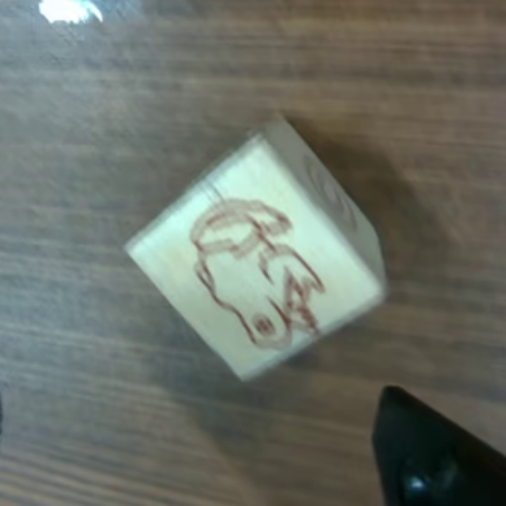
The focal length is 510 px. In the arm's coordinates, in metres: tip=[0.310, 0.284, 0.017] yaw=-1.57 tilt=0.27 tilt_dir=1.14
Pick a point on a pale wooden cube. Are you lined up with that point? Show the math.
Pale wooden cube: pixel (259, 254)
Where the gripper would land: (214, 336)
Offset right in the picture ≈ 0.013 m
Offset up in the picture ≈ 0.034 m
Picture right, in the arm's axes = (cos(yaw), sin(yaw)) = (cos(-1.57), sin(-1.57)) = (0.001, -1.000)
Picture up, in the arm's axes = (-sin(yaw), cos(yaw)) = (1.000, 0.001)
Move = offset right * picture right + offset up * picture up = 0.013 * (0.001, -1.000) + 0.034 * (1.000, 0.001) = (0.034, -0.013) m
New position = tip + move = (0.310, 0.284) + (0.034, -0.013) = (0.344, 0.271) m
Distance to move = sqrt(0.034^2 + (-0.013)^2) = 0.036 m
Lined up (within 0.02 m)? 0.036 >= 0.02, so no
